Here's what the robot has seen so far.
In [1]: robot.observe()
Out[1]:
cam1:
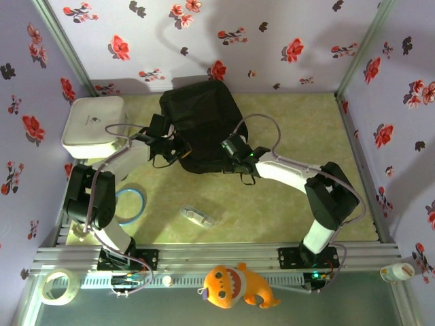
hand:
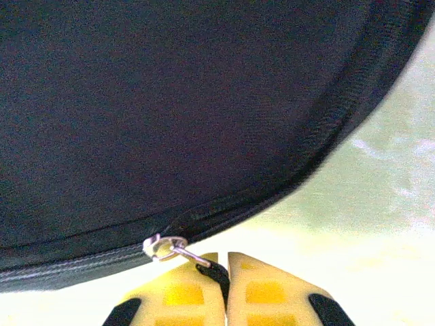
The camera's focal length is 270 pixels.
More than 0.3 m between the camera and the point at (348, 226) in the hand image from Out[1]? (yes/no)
no
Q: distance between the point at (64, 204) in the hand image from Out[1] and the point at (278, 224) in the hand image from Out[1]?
About 0.132 m apart.
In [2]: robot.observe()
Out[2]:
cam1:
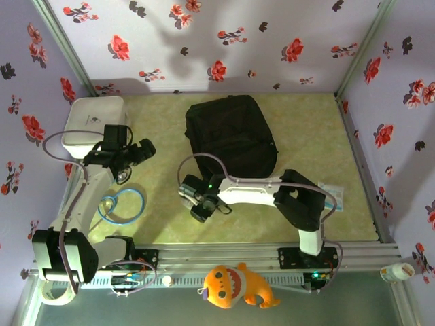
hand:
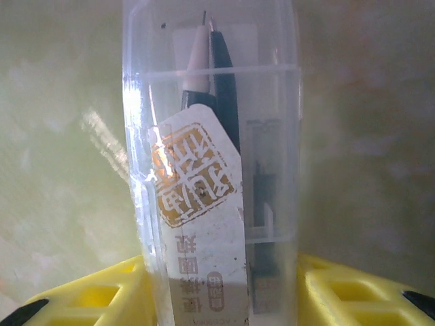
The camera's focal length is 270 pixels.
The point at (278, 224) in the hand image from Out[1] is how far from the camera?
It's 0.156 m away.
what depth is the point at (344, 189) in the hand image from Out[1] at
Around 0.151 m.
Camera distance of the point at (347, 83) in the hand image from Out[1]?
Estimated at 0.147 m.
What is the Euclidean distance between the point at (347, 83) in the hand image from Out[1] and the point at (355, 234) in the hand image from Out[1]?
approx 0.084 m
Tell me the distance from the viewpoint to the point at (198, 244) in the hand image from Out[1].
Depth: 0.164 m.
